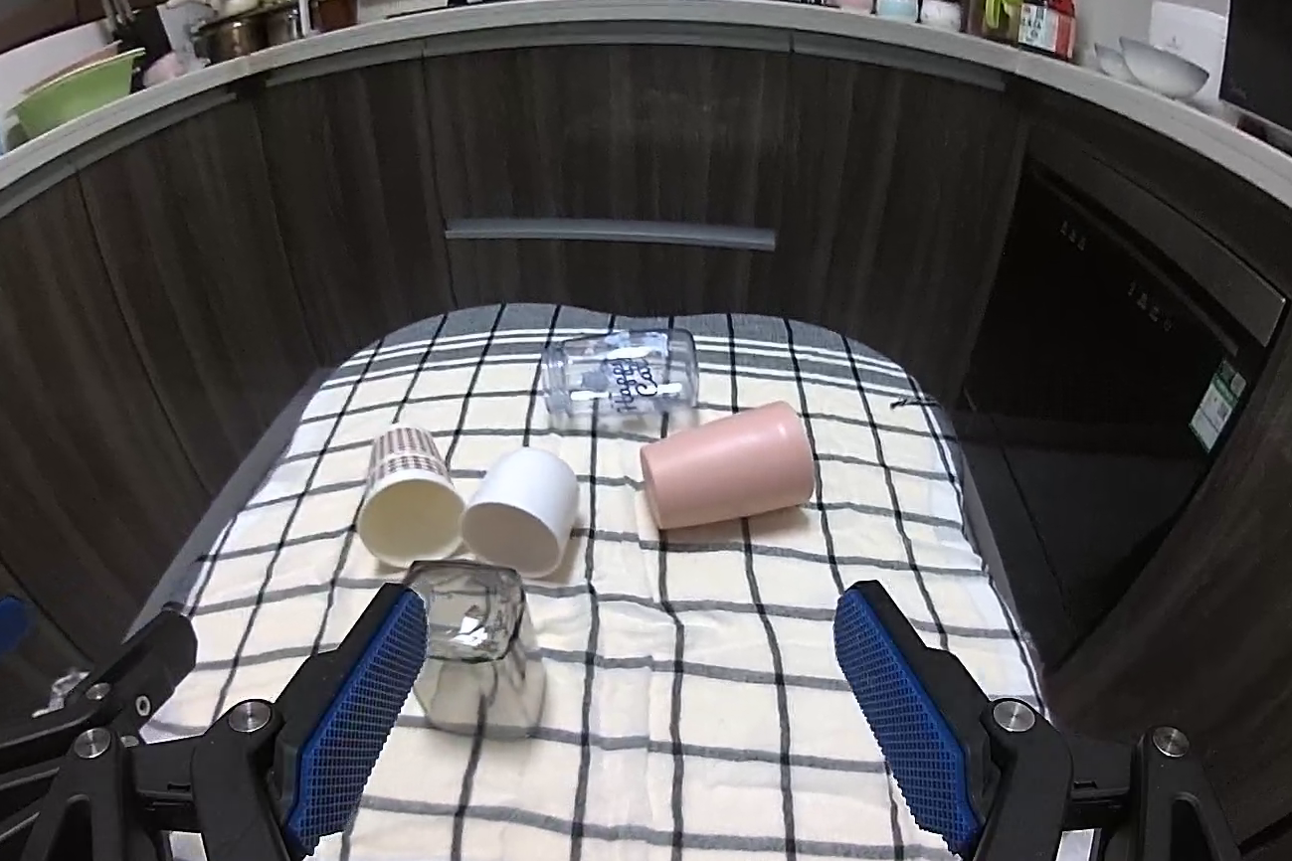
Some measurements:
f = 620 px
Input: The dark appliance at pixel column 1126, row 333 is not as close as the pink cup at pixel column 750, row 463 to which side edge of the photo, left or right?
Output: left
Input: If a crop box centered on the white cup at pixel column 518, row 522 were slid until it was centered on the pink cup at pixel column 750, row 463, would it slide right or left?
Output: right
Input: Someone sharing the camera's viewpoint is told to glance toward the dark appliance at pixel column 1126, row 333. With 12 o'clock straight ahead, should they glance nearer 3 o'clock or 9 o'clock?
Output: 3 o'clock
